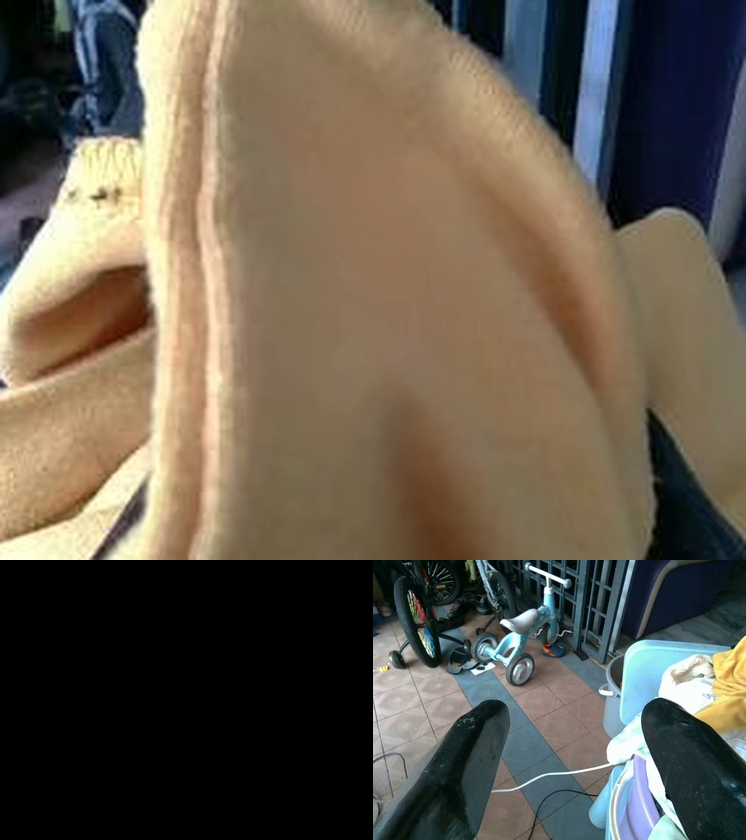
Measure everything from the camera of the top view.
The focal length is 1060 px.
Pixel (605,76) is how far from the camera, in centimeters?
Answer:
Approximately 118.1 centimeters.
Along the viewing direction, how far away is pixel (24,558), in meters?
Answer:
Approximately 0.105 meters.
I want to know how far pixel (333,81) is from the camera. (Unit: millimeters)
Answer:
Approximately 66 millimeters.
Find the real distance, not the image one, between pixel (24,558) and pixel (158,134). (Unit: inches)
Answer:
Approximately 2.3 inches.
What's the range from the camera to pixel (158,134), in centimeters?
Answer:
Approximately 6.3 centimeters.
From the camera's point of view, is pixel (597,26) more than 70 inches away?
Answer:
No.
